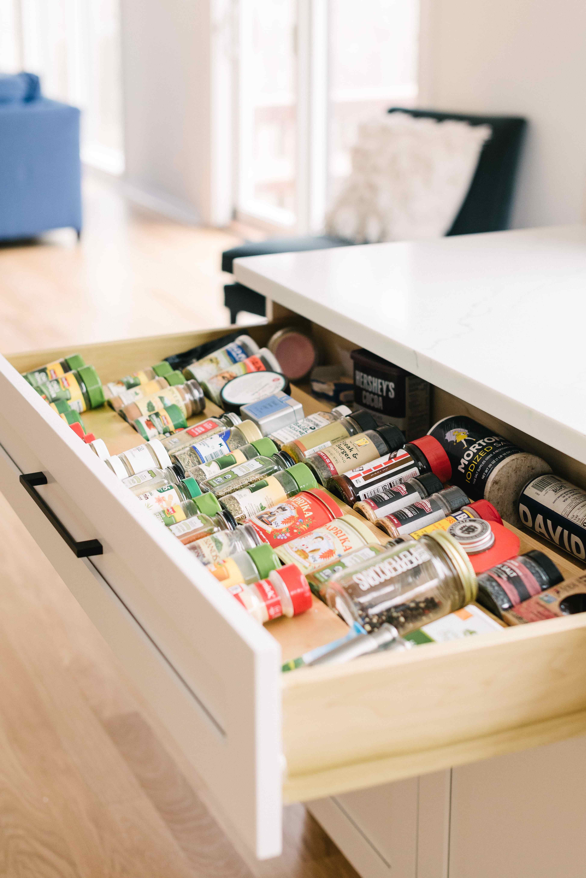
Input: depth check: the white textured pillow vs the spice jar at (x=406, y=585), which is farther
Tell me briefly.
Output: Farther: the white textured pillow
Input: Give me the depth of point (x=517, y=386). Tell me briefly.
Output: About 1.3 m.
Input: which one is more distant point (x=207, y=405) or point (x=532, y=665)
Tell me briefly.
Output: Point (x=207, y=405) is further away.
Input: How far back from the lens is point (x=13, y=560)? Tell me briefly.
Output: Maybe 2.5 m.
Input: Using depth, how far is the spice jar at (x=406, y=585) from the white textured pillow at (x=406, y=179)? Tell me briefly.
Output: About 2.4 m, straight-line.
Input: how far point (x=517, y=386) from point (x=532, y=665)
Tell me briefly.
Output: roughly 0.3 m
